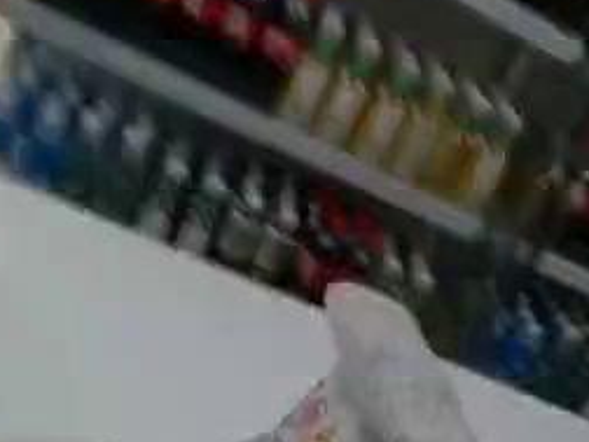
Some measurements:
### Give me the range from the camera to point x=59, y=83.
1.46m

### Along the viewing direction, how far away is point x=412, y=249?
1.58m

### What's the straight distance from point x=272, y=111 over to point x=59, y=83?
0.40m

